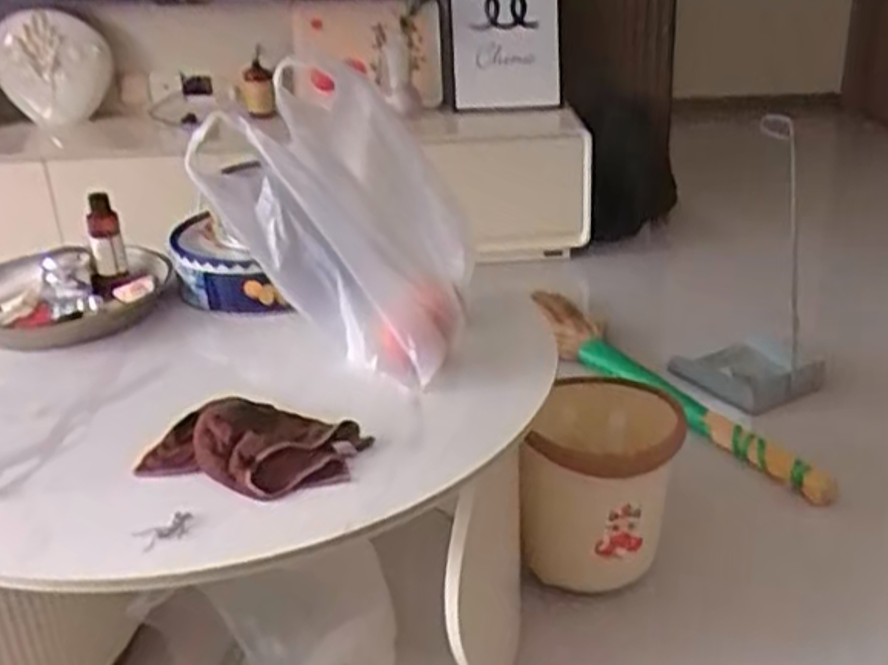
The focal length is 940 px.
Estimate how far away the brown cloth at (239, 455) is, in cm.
92.6
